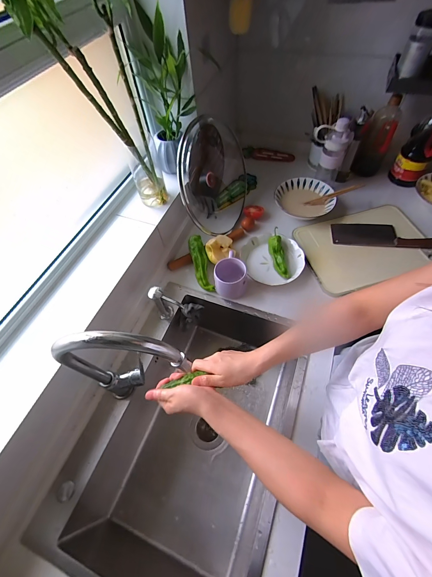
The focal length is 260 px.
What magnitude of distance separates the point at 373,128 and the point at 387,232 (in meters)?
0.37

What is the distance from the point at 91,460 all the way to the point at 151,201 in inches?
26.50

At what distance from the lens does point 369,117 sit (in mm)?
799

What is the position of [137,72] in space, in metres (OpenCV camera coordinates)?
(-0.215, -0.589, 0.711)

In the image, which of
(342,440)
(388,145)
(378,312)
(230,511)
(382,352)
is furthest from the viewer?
(388,145)

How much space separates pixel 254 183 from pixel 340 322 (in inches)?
28.84

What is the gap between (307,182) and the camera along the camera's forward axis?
92.3 centimetres

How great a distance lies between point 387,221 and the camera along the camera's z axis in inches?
33.32

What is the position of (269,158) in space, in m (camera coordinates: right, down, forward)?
(0.223, -0.538, 1.082)

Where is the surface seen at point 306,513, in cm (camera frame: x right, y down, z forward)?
(11.7, 29.2, 33.9)

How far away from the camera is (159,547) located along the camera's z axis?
24.80 inches

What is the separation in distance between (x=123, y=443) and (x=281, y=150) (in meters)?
1.21

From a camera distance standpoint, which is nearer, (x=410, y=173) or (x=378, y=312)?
(x=378, y=312)

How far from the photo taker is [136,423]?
0.76 m

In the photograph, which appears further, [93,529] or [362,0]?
[362,0]

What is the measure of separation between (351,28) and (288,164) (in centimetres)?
41.3

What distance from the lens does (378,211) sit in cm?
88.2

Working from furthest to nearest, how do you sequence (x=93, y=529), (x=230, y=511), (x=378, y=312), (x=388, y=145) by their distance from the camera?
(x=388, y=145) → (x=230, y=511) → (x=93, y=529) → (x=378, y=312)

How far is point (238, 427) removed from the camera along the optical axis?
42.3 centimetres

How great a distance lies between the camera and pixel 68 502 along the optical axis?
0.54m

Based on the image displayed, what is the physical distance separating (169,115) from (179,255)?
1.319 ft

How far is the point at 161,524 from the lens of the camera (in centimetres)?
65.7

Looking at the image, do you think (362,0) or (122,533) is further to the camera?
(362,0)
